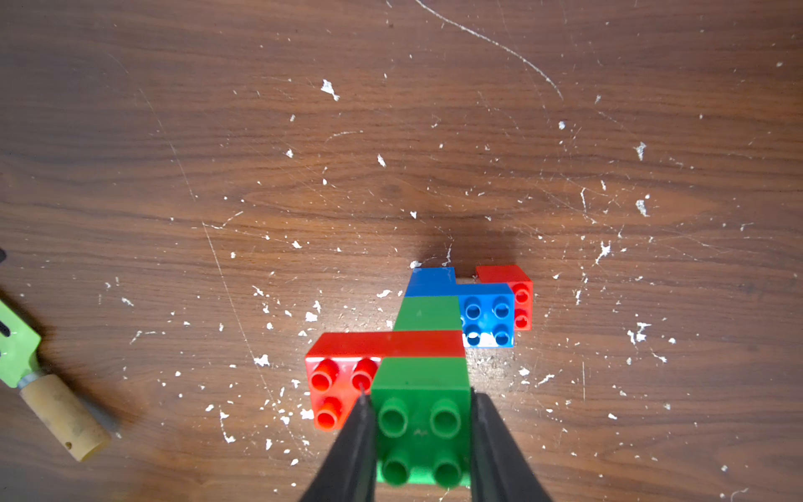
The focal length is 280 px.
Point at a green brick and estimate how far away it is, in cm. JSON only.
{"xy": [425, 312], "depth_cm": 13.8}
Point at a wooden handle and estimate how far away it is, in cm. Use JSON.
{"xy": [85, 427], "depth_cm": 25.0}
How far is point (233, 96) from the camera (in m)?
0.215
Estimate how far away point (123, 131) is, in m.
0.227
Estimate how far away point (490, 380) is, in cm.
22.7
